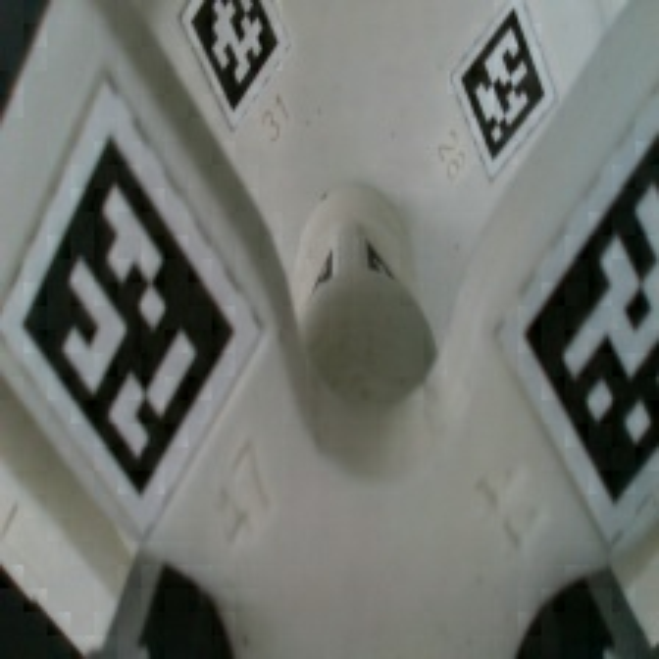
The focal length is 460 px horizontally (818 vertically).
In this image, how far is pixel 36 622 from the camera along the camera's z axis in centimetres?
20.0

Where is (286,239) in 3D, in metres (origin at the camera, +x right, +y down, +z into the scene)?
(-0.017, -0.017, 0.165)

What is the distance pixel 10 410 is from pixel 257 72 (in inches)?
4.48

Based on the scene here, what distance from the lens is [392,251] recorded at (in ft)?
0.412

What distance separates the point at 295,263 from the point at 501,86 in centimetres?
7.7

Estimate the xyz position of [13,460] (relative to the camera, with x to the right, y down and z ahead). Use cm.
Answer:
(-11.2, 2.7, 16.3)

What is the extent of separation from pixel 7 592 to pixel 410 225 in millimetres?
189

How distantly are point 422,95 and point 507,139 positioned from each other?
3.0 cm

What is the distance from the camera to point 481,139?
15.8 cm

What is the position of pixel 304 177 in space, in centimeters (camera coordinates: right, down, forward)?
(-1.0, -2.8, 16.0)

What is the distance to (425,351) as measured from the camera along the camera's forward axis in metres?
0.107

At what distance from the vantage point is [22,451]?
0.166 metres

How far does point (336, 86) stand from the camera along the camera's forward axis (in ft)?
0.506

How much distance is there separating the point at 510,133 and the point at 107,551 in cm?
16.7

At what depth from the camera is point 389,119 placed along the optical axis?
0.513ft

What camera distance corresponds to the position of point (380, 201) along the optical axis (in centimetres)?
16.0

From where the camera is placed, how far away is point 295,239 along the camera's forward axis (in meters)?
0.164

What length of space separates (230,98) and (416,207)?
6.7cm
